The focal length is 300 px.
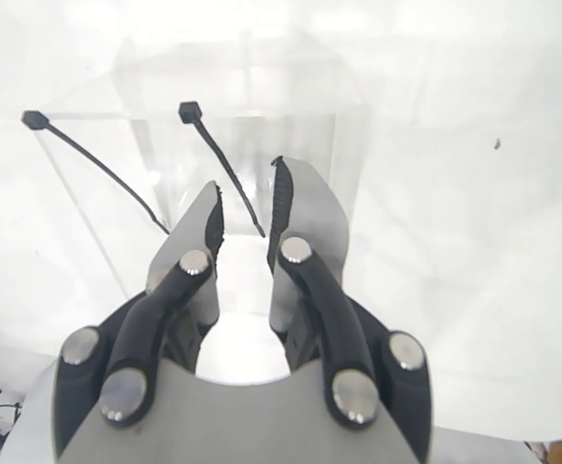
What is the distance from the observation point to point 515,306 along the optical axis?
0.586 feet

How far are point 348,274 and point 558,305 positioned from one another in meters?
0.108

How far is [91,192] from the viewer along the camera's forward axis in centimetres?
14.8

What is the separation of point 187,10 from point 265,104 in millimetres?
40

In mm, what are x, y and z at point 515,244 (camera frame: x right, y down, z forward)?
(107, 4, 146)

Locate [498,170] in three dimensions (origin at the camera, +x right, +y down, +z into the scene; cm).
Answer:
(8.4, -2.5, 11.9)

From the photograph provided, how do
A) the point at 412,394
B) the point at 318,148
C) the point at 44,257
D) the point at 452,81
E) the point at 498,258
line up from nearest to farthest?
the point at 412,394 < the point at 452,81 < the point at 318,148 < the point at 498,258 < the point at 44,257

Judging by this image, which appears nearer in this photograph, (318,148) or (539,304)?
(318,148)

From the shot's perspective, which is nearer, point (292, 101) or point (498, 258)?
point (292, 101)

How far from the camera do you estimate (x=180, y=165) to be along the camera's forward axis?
0.130m

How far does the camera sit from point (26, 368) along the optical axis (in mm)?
2441

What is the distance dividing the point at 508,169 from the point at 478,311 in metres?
0.099

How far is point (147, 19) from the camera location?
8.5cm

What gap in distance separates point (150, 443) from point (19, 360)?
3.139m

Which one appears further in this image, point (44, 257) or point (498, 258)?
point (44, 257)

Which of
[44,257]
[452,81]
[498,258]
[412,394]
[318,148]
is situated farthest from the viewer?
[44,257]

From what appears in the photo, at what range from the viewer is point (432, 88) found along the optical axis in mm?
97

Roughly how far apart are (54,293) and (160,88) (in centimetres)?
21.5

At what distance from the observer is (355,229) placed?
0.150 metres

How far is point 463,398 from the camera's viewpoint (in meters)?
0.268

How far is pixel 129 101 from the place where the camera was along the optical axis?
0.353 feet

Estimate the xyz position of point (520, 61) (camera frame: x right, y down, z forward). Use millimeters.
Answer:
(74, -53, 88)

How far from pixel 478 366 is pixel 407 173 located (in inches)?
6.87
